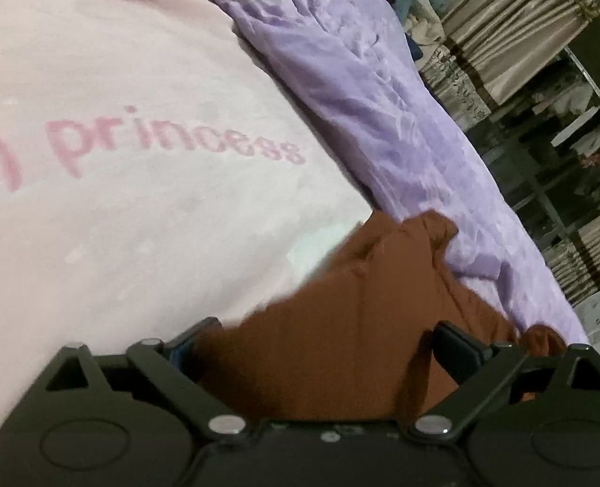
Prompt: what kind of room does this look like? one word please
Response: bedroom

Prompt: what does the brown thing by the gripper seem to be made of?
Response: it seems to be made of soft fabric.

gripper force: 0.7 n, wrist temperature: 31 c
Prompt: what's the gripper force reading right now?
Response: the gripper force is 0.7 n.

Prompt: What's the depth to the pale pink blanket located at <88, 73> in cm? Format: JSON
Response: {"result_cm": 19.5}

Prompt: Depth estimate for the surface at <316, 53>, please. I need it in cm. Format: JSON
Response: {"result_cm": 37.4}

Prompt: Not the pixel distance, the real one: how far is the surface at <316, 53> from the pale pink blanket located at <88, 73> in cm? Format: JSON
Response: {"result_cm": 26.8}

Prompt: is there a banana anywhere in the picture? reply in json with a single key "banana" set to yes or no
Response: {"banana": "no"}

